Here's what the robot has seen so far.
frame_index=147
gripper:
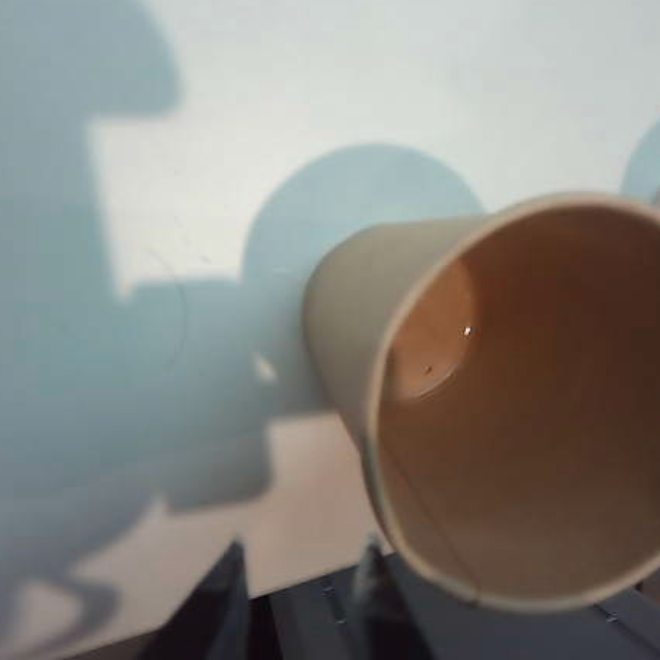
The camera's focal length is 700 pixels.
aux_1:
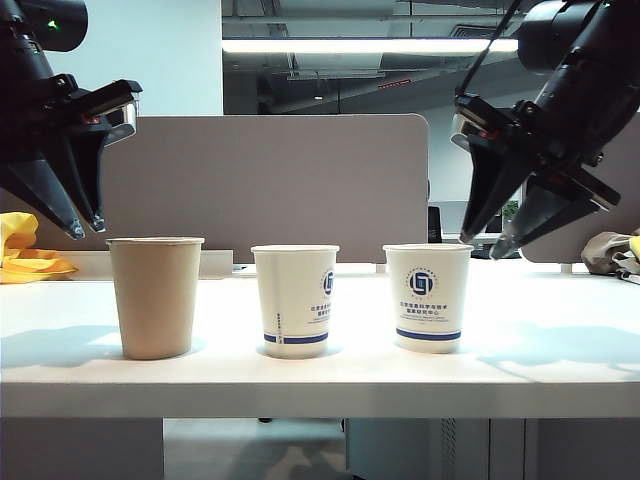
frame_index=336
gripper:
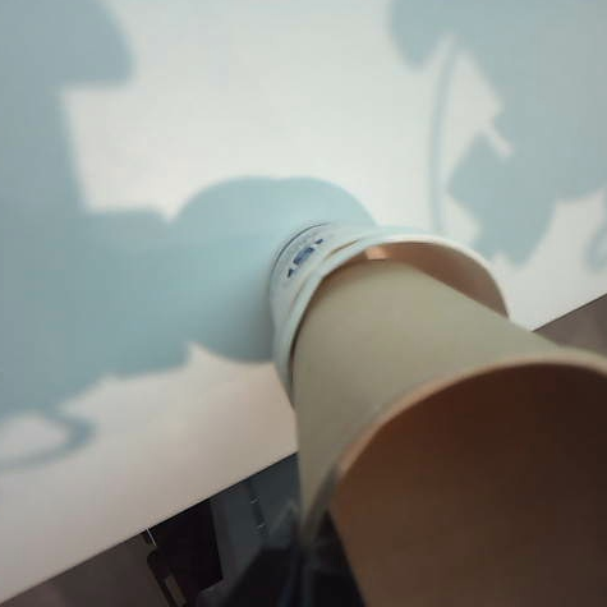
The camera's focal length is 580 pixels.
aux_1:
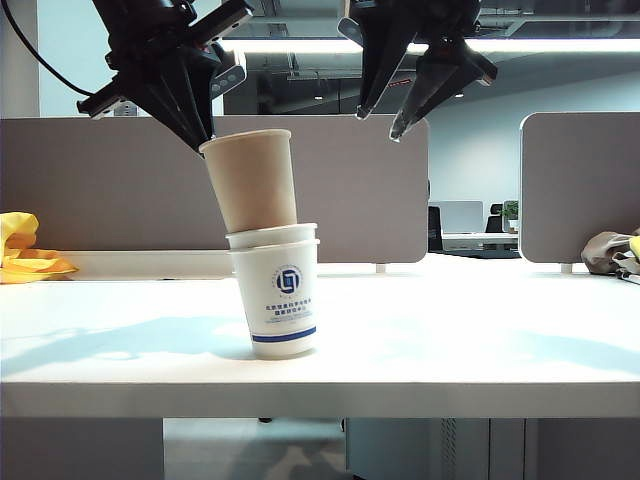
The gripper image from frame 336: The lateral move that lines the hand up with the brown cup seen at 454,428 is 1.4 in to the right.
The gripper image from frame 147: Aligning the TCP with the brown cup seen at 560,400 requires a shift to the right.
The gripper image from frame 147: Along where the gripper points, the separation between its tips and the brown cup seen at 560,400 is 3.1 in.
